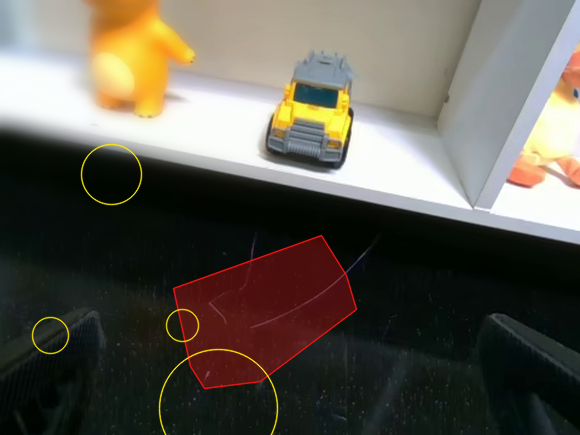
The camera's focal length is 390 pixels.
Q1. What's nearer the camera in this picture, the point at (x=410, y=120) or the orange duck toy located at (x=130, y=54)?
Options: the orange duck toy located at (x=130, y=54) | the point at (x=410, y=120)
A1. the orange duck toy located at (x=130, y=54)

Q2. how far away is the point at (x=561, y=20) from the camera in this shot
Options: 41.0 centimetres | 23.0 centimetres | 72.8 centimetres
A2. 23.0 centimetres

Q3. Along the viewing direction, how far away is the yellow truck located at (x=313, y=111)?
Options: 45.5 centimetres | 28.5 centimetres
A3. 28.5 centimetres

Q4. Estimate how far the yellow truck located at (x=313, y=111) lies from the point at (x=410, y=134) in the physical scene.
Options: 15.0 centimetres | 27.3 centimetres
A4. 15.0 centimetres

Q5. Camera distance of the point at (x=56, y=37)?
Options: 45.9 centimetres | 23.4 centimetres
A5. 45.9 centimetres

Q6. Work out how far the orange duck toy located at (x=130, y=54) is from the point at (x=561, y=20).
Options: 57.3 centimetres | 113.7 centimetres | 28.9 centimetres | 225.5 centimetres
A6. 28.9 centimetres

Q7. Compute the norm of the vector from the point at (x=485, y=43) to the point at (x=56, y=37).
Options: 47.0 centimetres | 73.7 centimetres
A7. 47.0 centimetres

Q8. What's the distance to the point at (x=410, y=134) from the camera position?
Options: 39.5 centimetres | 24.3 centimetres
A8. 39.5 centimetres

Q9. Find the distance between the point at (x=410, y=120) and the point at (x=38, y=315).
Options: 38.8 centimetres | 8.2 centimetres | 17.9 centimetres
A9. 38.8 centimetres

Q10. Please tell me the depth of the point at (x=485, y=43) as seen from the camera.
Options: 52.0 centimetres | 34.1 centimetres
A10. 34.1 centimetres

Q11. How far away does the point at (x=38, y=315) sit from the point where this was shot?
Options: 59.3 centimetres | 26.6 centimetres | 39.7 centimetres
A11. 26.6 centimetres

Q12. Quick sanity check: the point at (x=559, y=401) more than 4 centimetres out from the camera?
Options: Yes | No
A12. Yes

